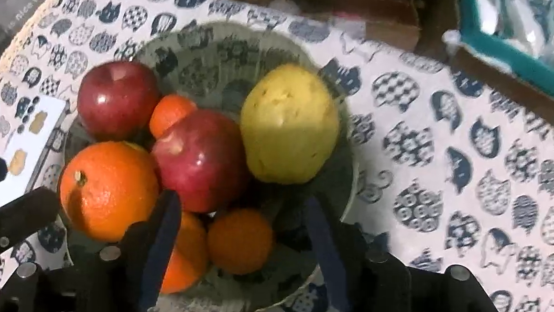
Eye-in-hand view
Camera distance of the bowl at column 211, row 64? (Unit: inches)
11.4 inches
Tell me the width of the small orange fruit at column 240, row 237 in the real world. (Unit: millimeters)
44 millimeters
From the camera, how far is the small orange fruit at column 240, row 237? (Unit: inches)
7.0 inches
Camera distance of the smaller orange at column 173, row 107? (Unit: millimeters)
236 millimeters
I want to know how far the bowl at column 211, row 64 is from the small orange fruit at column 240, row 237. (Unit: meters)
0.174 meters
